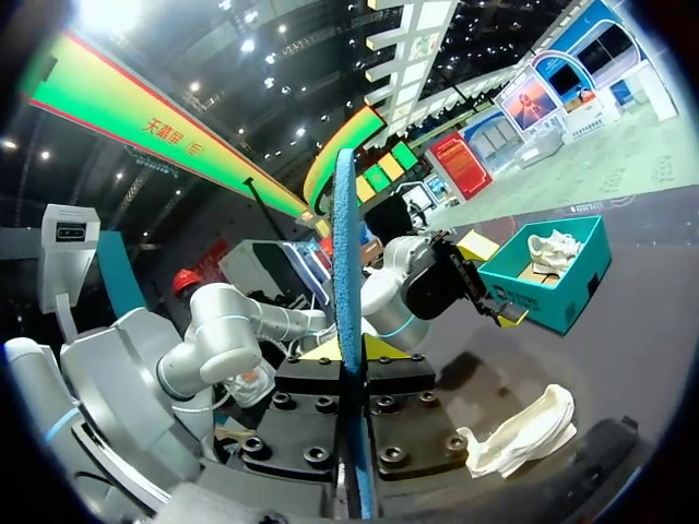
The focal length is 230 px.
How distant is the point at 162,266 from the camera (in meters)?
6.154

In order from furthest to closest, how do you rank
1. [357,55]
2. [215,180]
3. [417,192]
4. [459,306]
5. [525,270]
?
[417,192], [215,180], [357,55], [459,306], [525,270]

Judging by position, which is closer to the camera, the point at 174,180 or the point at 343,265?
the point at 343,265

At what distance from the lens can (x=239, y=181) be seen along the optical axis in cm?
650.1

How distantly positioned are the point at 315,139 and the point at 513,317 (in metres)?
8.474

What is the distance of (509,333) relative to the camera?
20.04 inches

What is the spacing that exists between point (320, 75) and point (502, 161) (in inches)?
247.18

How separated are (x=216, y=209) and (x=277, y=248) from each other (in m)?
3.177

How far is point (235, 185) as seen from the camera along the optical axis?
6.486 metres

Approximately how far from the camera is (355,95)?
648.0 centimetres

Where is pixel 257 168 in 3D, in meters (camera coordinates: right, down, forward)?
(-3.081, -2.623, 6.589)

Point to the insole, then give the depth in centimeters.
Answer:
(347, 307), 8.5 centimeters

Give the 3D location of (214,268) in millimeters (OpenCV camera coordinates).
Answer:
(-4697, 572, 6783)

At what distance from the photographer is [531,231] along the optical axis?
669 millimetres

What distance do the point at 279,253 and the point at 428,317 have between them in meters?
6.428

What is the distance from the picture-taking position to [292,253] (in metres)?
6.916

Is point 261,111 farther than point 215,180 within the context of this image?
No

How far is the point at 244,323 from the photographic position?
402 mm
